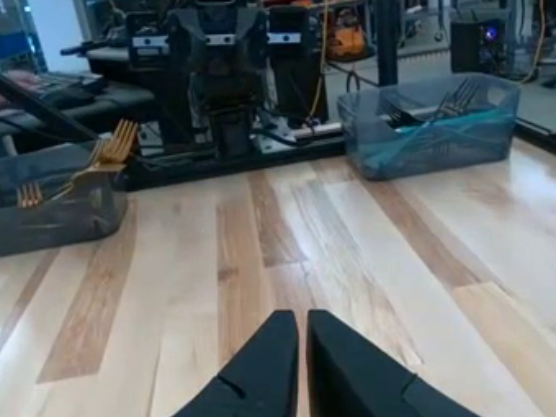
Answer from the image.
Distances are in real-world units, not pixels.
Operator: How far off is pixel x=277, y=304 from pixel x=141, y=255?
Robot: The distance is about 18.6 cm.
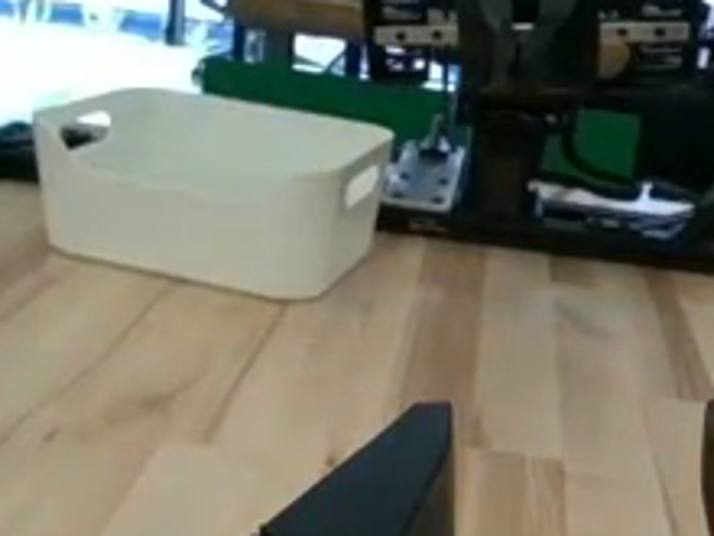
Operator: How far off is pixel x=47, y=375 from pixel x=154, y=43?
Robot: The distance is about 360.5 cm.
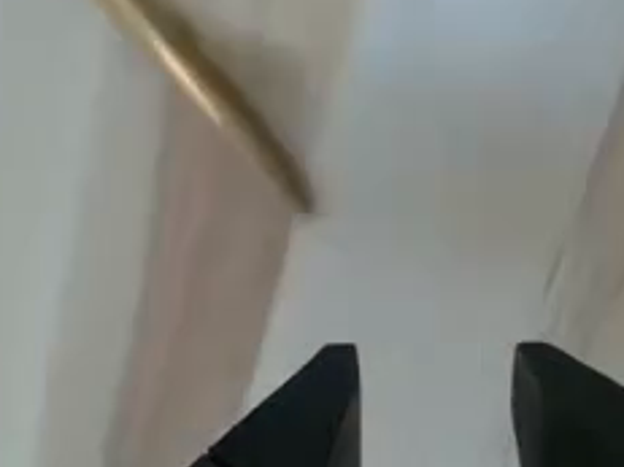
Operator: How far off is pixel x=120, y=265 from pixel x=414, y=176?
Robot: The distance is about 6.0 cm.
